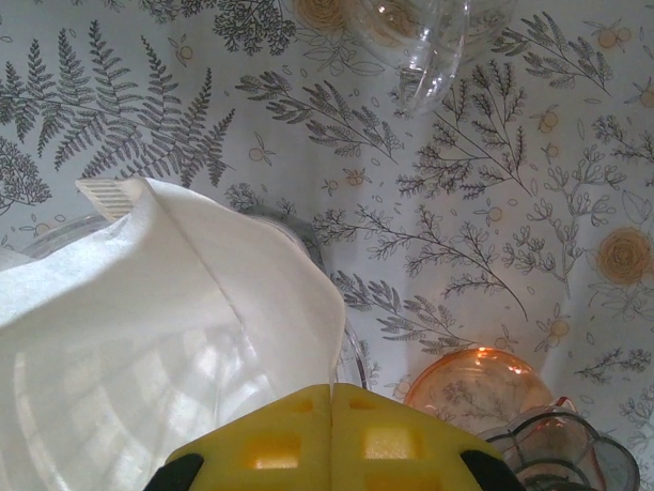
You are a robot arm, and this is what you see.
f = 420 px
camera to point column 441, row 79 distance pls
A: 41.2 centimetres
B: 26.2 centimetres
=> B
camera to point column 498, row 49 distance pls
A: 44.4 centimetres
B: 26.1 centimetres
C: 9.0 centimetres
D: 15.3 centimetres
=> B
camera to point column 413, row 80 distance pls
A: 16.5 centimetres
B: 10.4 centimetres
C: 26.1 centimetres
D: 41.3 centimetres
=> C
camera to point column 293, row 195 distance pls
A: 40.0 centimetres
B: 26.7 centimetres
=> B
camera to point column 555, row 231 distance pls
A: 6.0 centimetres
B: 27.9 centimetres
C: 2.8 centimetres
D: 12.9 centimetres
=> B
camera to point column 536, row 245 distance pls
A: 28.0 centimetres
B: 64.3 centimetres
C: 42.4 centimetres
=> A
